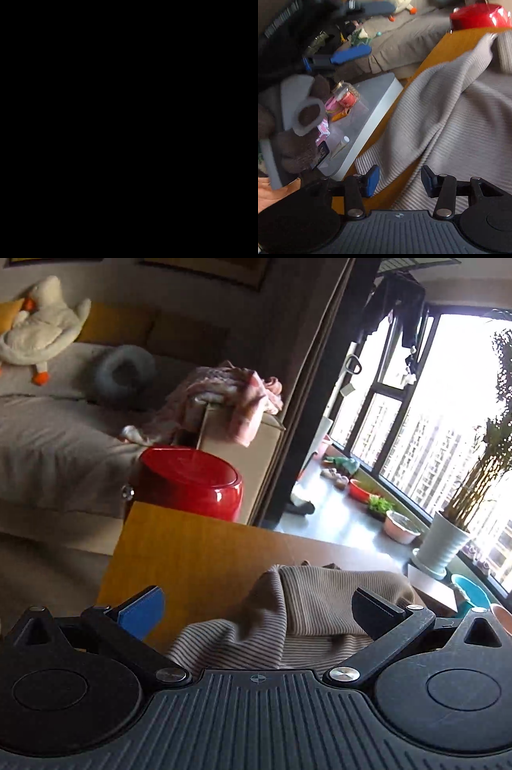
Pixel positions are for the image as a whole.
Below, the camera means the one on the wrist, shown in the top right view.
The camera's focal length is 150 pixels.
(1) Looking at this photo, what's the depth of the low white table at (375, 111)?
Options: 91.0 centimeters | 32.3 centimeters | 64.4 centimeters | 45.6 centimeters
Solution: 64.4 centimeters
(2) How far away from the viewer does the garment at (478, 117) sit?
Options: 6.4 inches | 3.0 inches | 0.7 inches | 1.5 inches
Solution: 6.4 inches
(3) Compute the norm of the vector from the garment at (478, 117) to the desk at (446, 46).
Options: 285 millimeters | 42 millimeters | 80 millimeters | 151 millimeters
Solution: 285 millimeters
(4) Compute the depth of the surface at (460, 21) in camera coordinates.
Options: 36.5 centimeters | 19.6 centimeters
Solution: 36.5 centimeters
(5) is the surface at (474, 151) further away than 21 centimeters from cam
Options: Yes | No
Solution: No
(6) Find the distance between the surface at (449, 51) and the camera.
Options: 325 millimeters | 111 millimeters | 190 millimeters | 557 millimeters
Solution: 325 millimeters
